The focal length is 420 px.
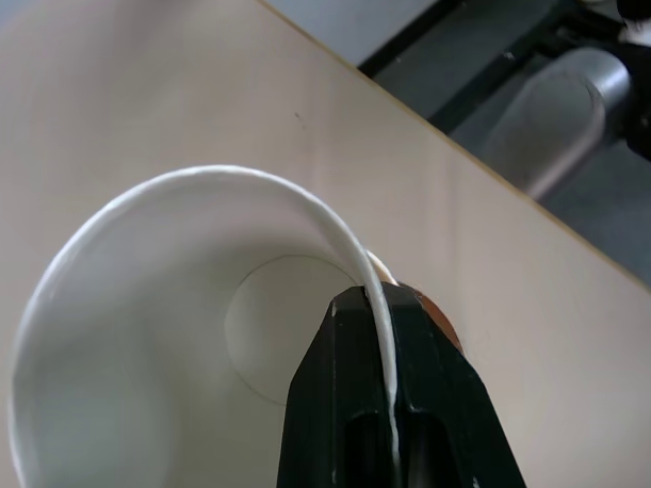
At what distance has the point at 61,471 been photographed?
78 millimetres

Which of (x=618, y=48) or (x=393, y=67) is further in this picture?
(x=393, y=67)

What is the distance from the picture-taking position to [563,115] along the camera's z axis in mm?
359

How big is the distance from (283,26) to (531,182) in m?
0.265

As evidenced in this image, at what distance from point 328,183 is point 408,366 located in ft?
0.723

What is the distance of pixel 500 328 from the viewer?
21.7 centimetres

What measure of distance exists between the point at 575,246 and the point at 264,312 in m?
0.169

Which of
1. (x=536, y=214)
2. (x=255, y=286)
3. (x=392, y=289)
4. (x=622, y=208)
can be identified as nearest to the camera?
(x=392, y=289)

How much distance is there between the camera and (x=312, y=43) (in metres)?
0.323

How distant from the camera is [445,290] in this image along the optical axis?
0.756 ft

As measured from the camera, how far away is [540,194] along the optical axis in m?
0.404

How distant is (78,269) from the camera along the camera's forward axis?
8.3 cm

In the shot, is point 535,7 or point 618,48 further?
point 535,7

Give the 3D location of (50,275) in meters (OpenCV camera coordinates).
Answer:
(-0.053, 0.006, 0.080)

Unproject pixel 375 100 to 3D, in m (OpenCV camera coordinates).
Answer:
(0.034, -0.098, 0.288)

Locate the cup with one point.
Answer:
(139,342)

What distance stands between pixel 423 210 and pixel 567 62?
0.231 m

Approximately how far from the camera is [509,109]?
0.409 meters
